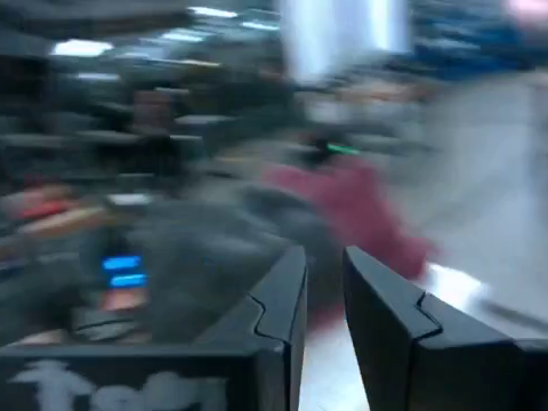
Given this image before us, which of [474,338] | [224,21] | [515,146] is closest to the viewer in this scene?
[474,338]

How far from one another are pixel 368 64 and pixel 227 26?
168.7cm

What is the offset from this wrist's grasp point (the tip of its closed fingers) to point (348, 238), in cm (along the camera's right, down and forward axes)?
(5.2, 1.2, 23.2)

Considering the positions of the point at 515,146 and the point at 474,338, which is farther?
the point at 515,146

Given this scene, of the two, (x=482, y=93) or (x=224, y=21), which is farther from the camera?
(x=482, y=93)

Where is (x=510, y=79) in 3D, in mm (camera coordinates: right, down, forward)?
(2989, -1590, 4440)

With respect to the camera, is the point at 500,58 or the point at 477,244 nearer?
the point at 477,244

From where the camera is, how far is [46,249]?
0.62 metres

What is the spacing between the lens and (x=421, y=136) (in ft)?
13.12

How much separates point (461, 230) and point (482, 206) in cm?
39.6

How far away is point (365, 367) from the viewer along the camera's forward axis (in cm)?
8.7

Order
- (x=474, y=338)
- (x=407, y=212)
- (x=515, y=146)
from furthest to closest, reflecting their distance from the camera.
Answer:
(x=515, y=146) > (x=407, y=212) > (x=474, y=338)

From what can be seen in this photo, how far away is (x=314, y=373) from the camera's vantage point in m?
0.30

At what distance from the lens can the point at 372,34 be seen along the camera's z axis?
4.41 metres

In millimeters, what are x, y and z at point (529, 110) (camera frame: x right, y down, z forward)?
(3010, -1123, 4140)

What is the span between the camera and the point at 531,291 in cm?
171.4

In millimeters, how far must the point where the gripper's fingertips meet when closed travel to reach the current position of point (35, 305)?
643

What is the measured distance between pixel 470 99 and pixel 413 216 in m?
2.80

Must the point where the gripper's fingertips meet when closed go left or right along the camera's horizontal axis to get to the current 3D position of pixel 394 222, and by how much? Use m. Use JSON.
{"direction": "right", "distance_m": 0.103}

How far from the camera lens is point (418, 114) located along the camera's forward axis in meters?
3.95

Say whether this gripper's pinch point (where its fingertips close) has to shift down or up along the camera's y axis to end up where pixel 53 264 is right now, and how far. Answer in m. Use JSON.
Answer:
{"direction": "down", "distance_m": 0.075}

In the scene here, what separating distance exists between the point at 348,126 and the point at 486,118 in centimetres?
191.8

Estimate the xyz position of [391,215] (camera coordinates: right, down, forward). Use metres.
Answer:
(0.116, 0.010, 0.360)

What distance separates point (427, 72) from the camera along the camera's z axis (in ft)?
12.83

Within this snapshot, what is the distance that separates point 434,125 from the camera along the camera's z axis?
13.585 feet

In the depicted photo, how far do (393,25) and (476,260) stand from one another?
3.47 m

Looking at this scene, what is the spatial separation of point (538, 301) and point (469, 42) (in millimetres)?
3932
